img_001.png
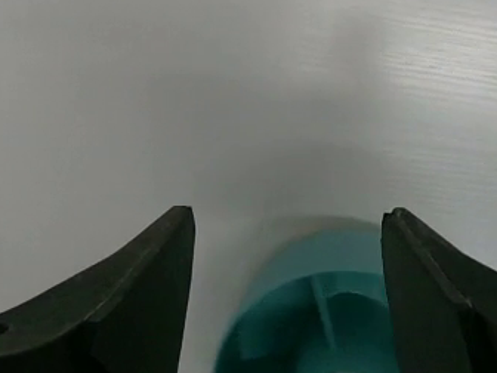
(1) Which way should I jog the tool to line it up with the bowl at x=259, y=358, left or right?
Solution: left
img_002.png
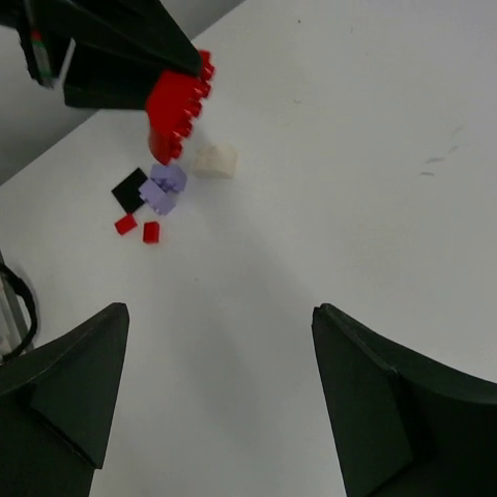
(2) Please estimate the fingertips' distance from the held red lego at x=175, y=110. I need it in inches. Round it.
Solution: 5
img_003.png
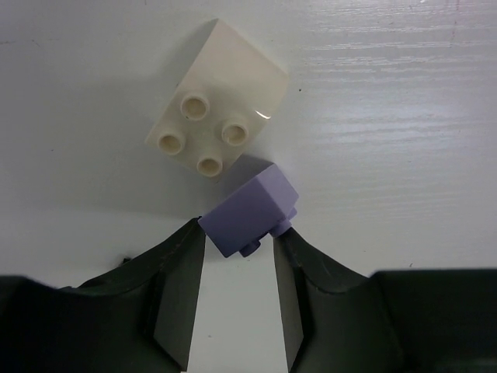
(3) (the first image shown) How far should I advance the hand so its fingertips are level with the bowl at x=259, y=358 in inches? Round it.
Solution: 2
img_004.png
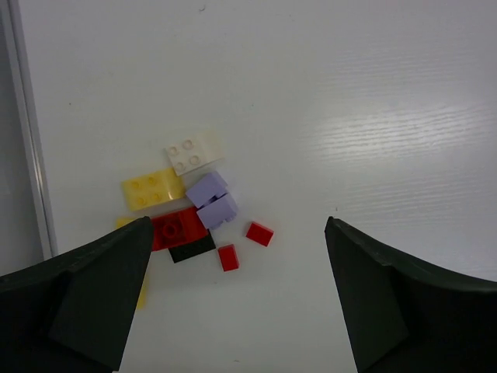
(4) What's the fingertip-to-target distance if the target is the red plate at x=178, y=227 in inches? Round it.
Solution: 6
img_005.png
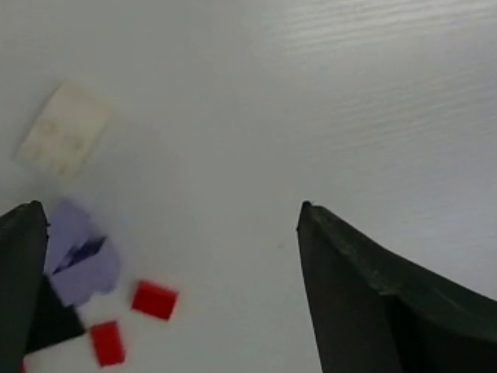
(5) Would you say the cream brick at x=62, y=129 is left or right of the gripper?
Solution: left
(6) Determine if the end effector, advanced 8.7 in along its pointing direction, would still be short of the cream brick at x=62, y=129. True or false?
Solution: False.
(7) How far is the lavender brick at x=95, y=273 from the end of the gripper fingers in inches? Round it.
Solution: 7
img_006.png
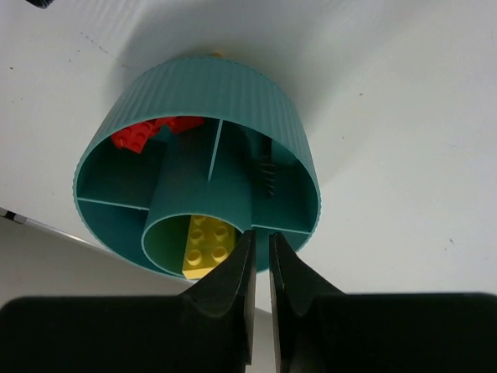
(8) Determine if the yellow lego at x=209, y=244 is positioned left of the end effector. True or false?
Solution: True.
